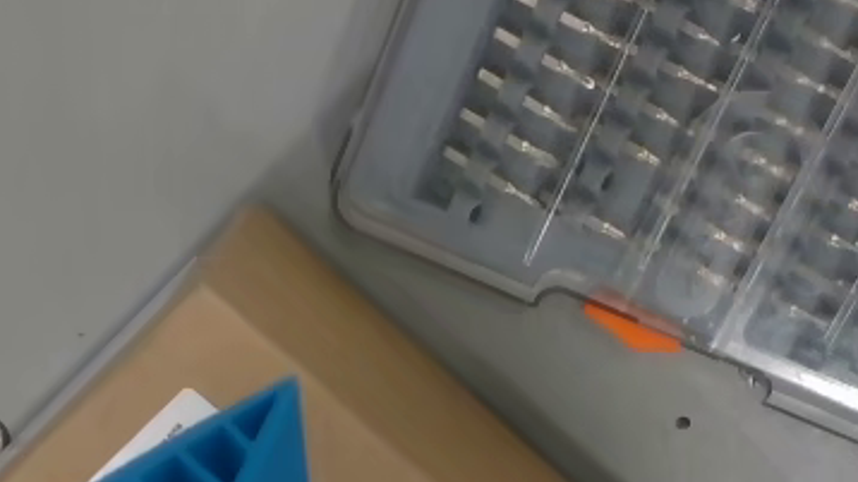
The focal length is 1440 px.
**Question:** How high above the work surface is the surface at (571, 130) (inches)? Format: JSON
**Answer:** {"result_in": 0.7}

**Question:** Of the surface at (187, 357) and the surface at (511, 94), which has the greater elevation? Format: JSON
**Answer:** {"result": "surface at (187, 357)"}

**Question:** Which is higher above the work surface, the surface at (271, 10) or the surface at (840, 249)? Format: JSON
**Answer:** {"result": "surface at (840, 249)"}

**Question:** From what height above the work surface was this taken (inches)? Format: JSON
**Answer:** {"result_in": 13.6}

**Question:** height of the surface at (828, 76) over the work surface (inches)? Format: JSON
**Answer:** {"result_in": 0.7}

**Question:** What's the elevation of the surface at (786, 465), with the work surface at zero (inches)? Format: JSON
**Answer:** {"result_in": 0.0}

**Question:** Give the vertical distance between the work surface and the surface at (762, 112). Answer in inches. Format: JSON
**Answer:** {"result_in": 0.7}

